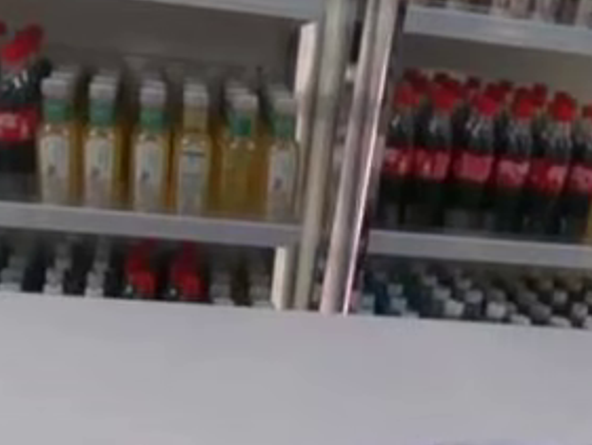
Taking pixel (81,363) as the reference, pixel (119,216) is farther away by 59.9 centimetres.
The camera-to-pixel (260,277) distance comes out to 132.1 centimetres.
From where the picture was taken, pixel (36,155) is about 108.5 centimetres away.
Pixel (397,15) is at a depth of 100.9 centimetres.
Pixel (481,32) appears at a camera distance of 115.8 centimetres.
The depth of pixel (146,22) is 137.6 centimetres.
